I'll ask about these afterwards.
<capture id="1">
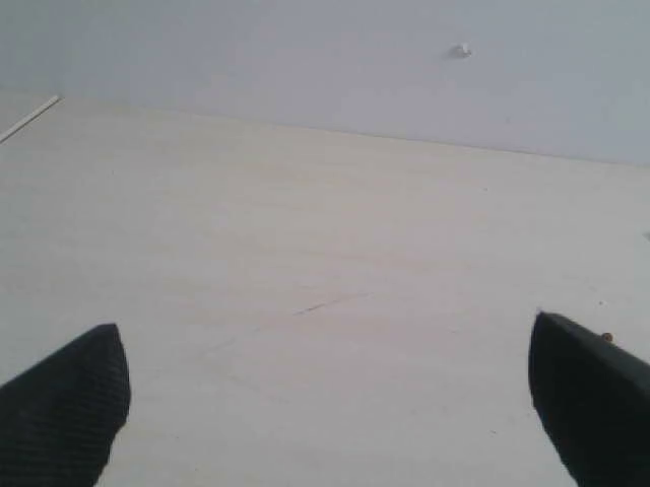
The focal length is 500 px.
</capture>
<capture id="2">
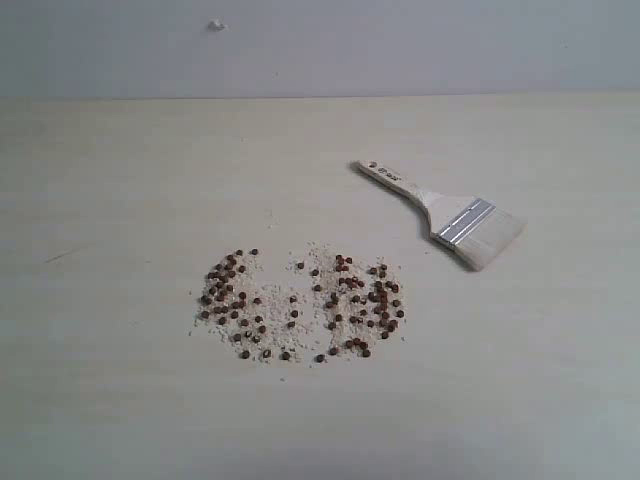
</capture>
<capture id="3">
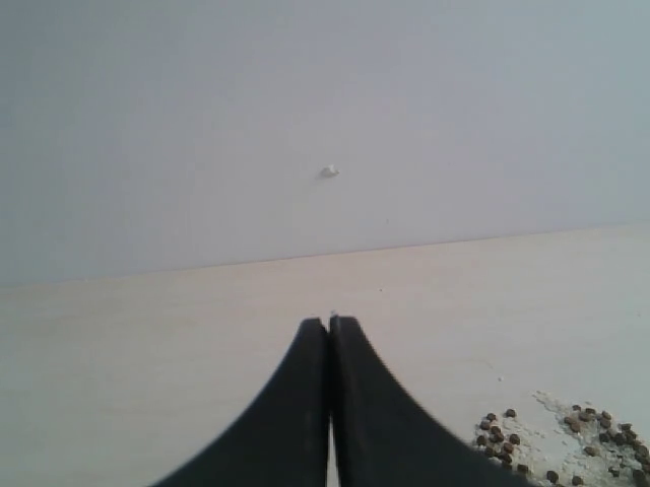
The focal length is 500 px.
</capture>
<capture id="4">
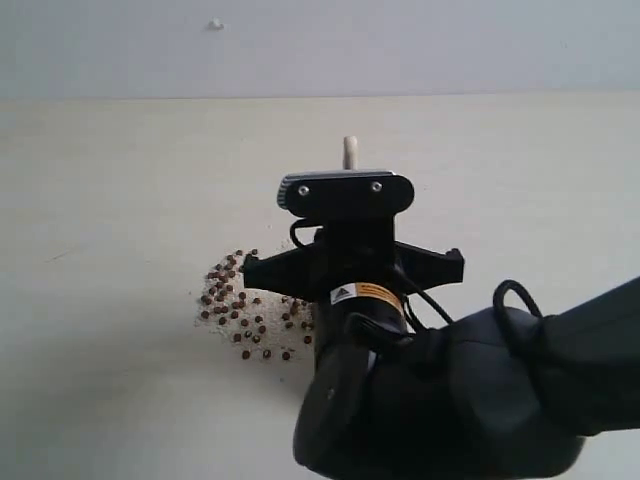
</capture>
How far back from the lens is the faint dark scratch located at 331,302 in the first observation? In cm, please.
40.4 cm
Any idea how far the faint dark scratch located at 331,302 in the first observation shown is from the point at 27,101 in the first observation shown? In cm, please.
53.1 cm
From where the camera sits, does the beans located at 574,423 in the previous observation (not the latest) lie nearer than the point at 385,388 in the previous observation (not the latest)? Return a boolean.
false
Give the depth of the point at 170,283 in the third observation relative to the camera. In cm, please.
65.7 cm
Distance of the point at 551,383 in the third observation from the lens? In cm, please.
43.5 cm
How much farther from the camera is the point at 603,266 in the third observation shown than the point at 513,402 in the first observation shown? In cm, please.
30.3 cm
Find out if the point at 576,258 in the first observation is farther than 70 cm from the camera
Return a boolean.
false
